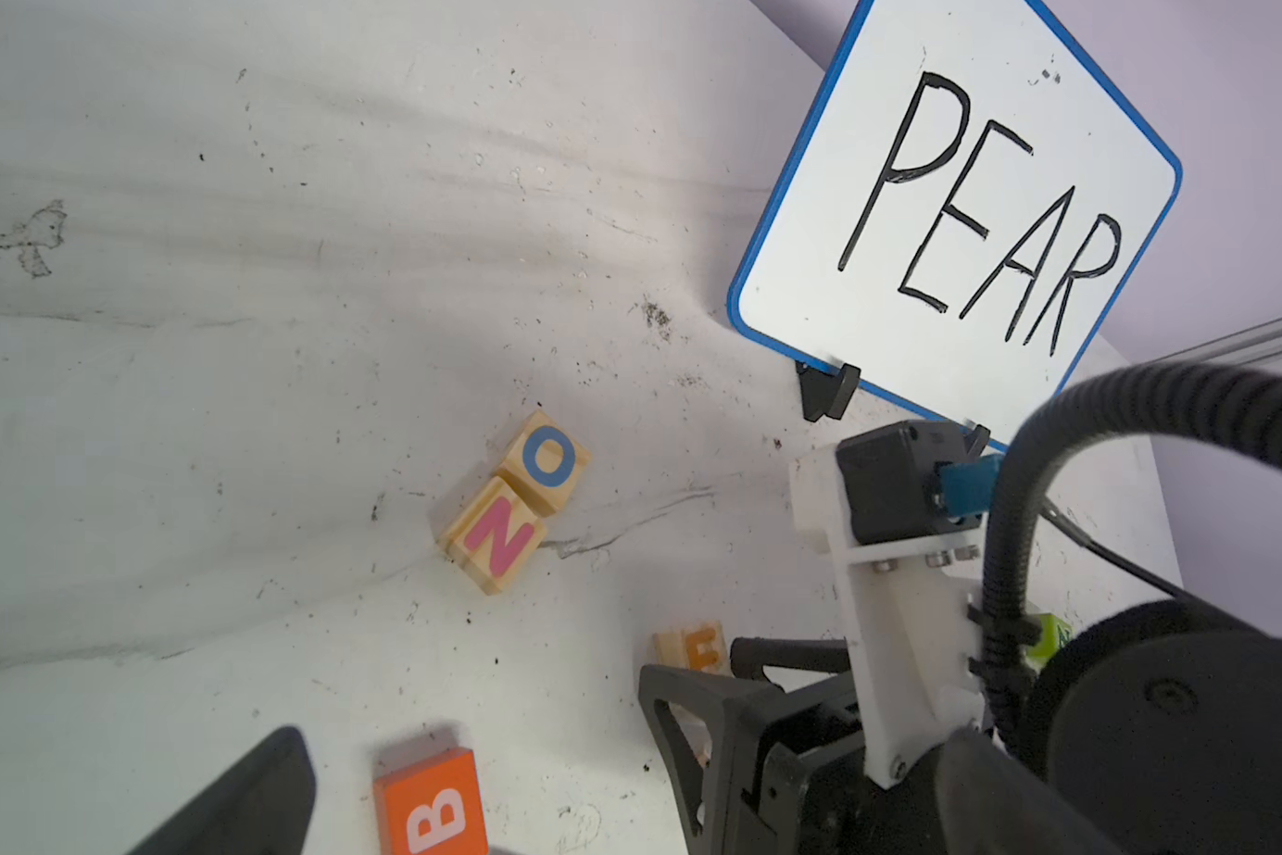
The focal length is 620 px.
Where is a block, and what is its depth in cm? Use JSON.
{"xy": [429, 798], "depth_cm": 19.5}
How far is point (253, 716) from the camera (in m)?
0.19
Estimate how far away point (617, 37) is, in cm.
38.5
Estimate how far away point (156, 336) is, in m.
0.20
